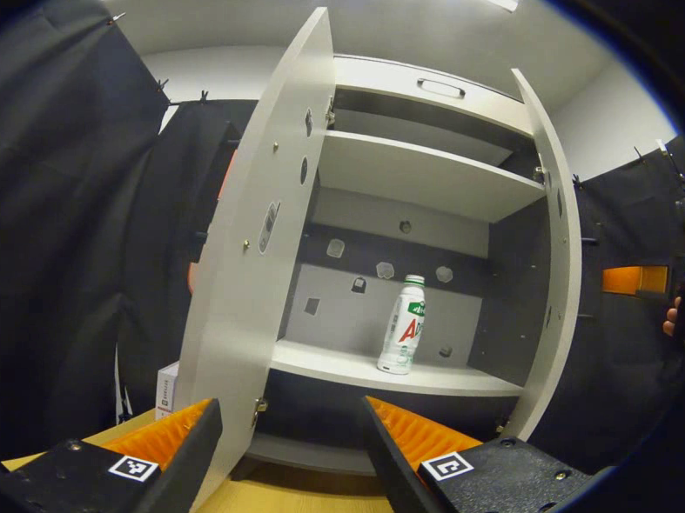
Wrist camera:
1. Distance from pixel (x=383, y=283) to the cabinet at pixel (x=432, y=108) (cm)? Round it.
47 cm
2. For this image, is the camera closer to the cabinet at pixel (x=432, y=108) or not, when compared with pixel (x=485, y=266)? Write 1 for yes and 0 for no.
1
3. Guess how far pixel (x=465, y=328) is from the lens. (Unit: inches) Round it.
25 in
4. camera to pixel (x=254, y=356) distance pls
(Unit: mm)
262 mm
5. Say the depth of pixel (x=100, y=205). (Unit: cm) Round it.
58 cm
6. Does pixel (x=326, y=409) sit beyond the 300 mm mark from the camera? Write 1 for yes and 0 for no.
1
